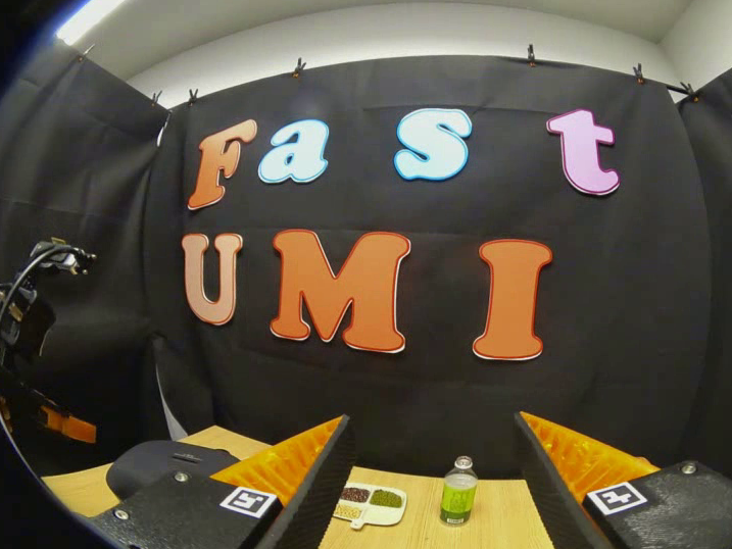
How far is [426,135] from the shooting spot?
2.438 ft

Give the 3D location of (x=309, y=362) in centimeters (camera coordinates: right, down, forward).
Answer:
(-14.9, 25.0, 79.1)

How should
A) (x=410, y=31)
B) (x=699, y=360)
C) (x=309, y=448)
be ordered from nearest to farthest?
(x=309, y=448) < (x=699, y=360) < (x=410, y=31)

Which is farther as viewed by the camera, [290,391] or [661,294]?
[290,391]

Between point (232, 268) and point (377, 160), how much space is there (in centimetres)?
50.7

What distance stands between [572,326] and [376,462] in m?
0.632

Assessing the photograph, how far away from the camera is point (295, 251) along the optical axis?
796 mm

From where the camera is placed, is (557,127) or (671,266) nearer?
(671,266)

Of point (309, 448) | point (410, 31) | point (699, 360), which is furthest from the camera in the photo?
point (410, 31)

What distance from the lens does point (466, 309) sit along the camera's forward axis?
0.687 metres

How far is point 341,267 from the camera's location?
0.773 metres

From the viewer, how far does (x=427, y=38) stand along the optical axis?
0.851m

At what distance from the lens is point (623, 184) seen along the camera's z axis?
0.592 meters

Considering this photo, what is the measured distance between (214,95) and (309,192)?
709 millimetres

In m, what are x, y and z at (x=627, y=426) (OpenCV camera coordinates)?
(0.621, 0.445, 0.526)

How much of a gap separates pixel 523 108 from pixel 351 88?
48.5 centimetres

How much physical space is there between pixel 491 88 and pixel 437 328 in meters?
0.750

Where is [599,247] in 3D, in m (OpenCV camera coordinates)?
(0.530, -0.071, 0.603)

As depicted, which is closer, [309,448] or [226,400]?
[309,448]

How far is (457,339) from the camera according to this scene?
2.254 feet

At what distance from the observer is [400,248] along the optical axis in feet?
2.410

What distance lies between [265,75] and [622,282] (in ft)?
4.657

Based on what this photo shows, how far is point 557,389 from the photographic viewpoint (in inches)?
23.79
